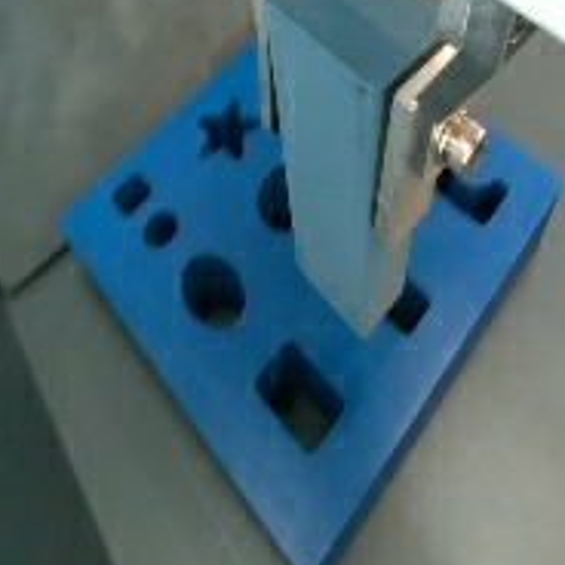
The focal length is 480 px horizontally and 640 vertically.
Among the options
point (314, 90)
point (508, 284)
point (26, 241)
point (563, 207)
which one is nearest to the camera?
point (314, 90)

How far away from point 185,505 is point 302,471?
85mm

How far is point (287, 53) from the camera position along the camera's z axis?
130mm

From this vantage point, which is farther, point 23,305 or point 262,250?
point 23,305

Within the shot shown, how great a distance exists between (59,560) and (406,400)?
178 millimetres

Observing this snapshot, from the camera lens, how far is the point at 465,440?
0.892ft

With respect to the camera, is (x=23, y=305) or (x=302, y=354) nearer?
(x=302, y=354)

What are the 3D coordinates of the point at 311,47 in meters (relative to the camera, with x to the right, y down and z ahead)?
(0.007, -0.045, 0.120)

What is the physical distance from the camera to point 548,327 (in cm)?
29.3

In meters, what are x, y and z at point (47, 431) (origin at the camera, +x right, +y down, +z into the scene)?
(-0.141, 0.067, 0.298)

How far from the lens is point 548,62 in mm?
389

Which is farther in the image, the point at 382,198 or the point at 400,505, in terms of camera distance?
the point at 400,505

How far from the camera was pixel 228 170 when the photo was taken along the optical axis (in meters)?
0.313

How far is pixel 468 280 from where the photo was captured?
259mm

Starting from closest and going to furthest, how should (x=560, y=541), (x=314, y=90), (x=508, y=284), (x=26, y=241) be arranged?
(x=314, y=90)
(x=560, y=541)
(x=508, y=284)
(x=26, y=241)

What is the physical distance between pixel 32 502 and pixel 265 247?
0.156 m

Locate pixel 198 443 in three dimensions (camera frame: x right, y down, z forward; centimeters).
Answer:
(-5.0, 7.2, 29.1)

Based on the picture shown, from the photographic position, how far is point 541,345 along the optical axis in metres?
0.289

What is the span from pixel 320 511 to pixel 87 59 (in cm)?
28.9

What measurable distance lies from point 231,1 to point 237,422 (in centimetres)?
27.4

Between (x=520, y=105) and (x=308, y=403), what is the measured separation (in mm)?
252

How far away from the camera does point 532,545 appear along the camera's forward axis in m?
0.246

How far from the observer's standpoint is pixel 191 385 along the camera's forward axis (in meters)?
0.254
